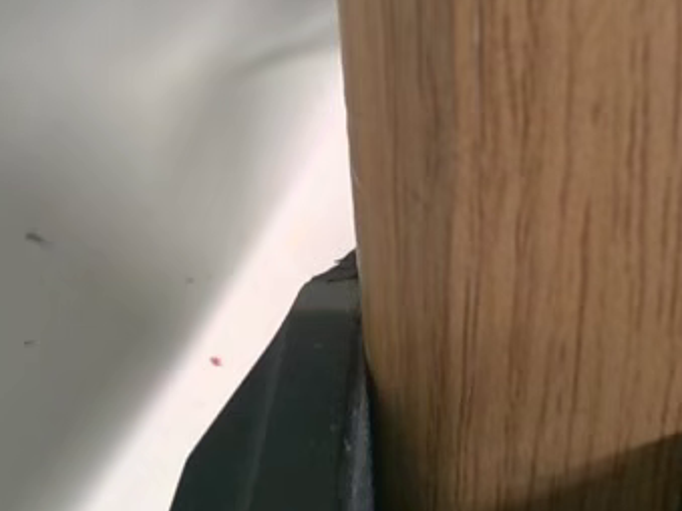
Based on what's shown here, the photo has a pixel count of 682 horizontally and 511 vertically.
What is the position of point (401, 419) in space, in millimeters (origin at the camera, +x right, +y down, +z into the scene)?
(6, 15, 72)

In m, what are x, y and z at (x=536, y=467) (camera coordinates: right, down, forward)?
(0.017, 0.019, 0.070)

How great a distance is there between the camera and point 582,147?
5.9cm

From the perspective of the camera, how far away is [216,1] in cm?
31.2

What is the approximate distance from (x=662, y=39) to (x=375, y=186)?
0.99 inches

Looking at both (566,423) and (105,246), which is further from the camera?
(105,246)

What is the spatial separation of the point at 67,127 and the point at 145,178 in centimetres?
2.8

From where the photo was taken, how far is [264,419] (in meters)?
0.070

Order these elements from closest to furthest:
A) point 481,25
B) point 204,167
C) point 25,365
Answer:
1. point 481,25
2. point 25,365
3. point 204,167

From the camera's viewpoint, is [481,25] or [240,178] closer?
[481,25]

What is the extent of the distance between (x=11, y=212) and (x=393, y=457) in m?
0.181

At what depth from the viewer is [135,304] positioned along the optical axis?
244 millimetres

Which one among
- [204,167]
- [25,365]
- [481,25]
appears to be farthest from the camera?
[204,167]

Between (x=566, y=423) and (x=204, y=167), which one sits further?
(x=204, y=167)

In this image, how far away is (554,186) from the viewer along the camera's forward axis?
6.0 centimetres

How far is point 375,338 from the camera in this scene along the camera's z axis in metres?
0.072

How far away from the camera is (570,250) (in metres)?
0.061

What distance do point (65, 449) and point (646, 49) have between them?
0.194m

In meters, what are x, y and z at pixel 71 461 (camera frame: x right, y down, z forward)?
(-0.068, 0.053, 0.214)

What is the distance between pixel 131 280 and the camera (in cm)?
24.5

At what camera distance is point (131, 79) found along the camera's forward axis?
272mm

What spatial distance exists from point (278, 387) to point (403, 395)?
11mm
